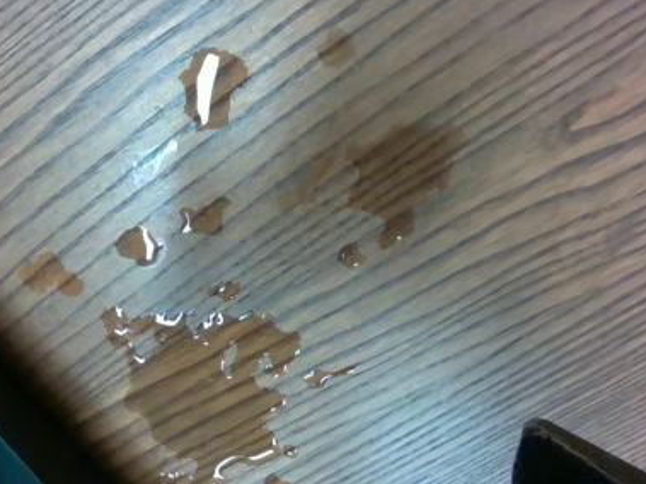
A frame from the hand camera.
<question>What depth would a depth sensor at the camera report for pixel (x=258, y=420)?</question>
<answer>Roughly 24.4 centimeters</answer>
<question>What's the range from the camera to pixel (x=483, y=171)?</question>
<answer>Roughly 22.6 centimeters</answer>
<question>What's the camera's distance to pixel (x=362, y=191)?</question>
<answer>Roughly 22.3 centimeters</answer>
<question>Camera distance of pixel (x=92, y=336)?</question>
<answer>Roughly 22.8 centimeters</answer>
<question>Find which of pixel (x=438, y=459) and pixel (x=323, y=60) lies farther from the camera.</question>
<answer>Pixel (x=438, y=459)</answer>
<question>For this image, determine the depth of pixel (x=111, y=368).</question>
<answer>Roughly 23.2 centimeters</answer>
